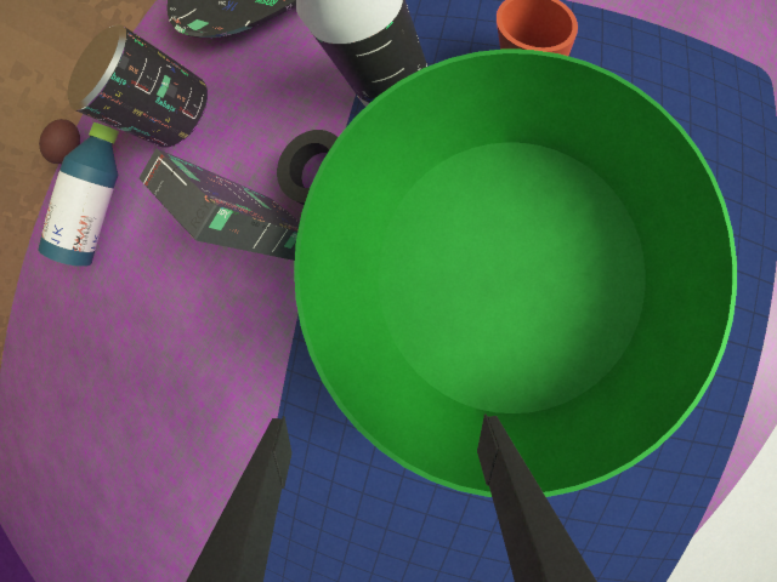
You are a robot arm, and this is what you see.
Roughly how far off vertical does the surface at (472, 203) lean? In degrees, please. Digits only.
90
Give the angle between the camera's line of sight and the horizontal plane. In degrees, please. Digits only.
75
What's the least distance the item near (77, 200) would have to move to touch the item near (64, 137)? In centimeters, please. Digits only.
5.8
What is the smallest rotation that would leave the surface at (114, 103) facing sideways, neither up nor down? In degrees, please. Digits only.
0
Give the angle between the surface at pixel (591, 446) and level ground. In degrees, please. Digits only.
80
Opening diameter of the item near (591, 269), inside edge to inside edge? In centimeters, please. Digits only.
19.8
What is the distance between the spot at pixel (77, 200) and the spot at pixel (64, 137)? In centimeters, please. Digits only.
12.8
